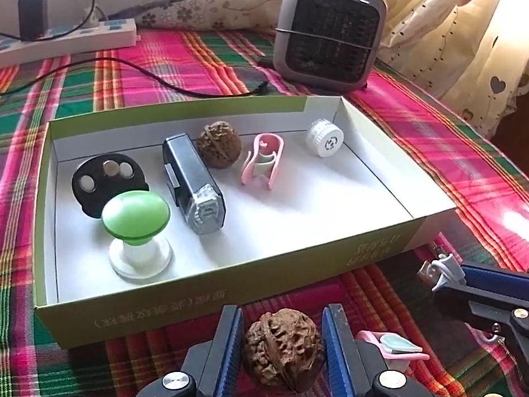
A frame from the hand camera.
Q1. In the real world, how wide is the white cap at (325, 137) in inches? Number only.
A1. 1.2

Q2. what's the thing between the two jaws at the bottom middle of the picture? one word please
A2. walnut

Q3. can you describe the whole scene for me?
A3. a shallow box with a white inside and green edges sits on a bright plaid cloth, holding a handful of small objects. gripper jaws at the bottom are around a brown, wrinkly nut, and there's a grey device and a pale patterned curtain in the background.

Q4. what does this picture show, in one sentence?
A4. it shows a gripper with a walnut between its jaws in front of an open box of small items on a colorful plaid cloth.

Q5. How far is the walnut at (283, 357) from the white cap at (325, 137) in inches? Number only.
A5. 7.5

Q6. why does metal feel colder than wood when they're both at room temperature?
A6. metal conducts heat away from your hand faster than wood does.

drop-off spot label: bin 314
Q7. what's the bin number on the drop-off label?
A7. bin 314

